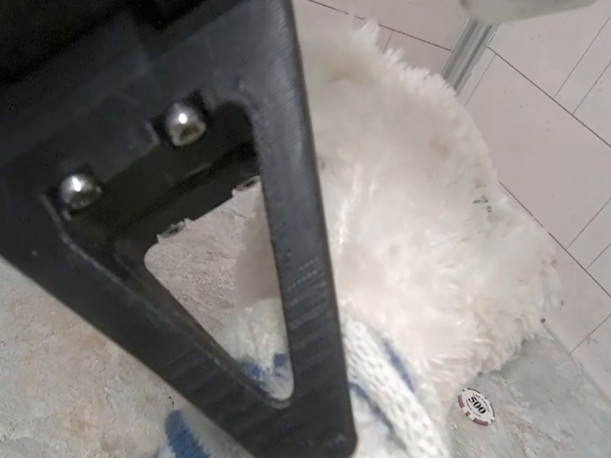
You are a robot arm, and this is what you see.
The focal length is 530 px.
<question>does the bear at pixel (422, 221) exceed 70 mm in distance from the camera</question>
<answer>Yep</answer>
<question>the depth at the spot at pixel (379, 167)? Answer in millimetres.</question>
<answer>153</answer>
<question>Give me the range from the camera to the spot at pixel (324, 366). Answer in millimetres.</question>
<answer>94</answer>
<question>How much distance separates the camera from the spot at pixel (502, 46)? Answer in millimetres.</question>
<answer>817</answer>
<question>Say whether the spot at pixel (609, 87) is located less than 2000 mm from the camera that shot this.</question>
<answer>Yep</answer>
